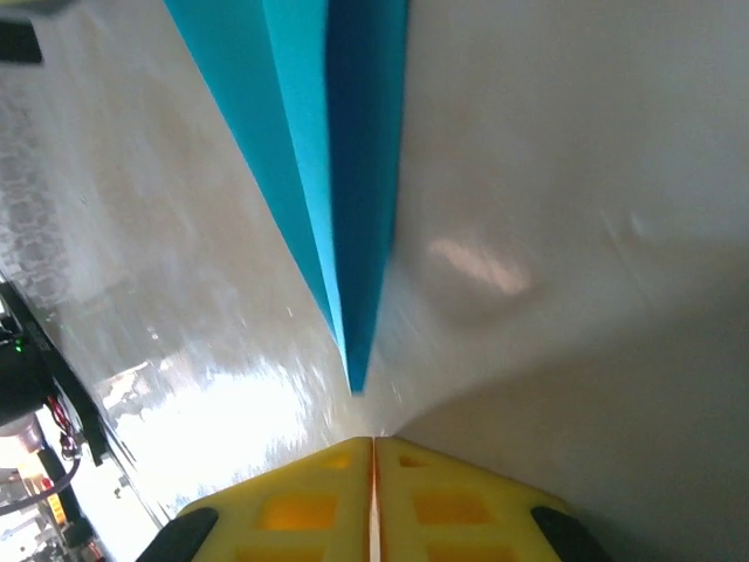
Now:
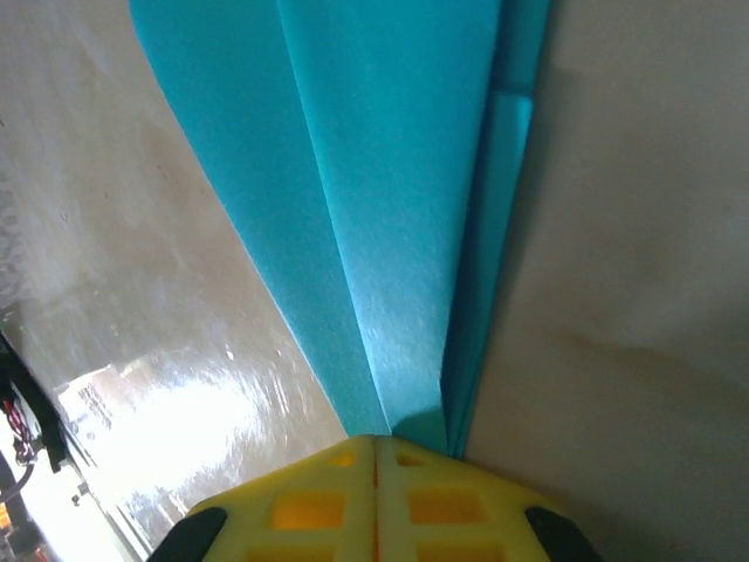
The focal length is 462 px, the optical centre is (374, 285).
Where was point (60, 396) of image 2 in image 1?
[98, 391]
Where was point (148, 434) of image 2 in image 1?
[178, 425]
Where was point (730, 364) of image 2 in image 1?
out of view
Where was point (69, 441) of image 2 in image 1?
[109, 436]
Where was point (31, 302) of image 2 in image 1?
[70, 302]
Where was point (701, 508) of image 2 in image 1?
out of view
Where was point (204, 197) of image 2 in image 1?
[208, 149]
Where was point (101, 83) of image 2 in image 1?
[102, 44]
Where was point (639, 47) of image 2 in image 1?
out of view
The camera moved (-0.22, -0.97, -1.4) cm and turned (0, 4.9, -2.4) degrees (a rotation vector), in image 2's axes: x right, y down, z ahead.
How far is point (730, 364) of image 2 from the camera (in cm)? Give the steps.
In image 1: out of view, so can't triangulate
Depth by eye ≈ 5.0 cm
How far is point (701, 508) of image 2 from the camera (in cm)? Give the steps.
In image 1: out of view, so can't triangulate
Depth by eye ≈ 5.7 cm
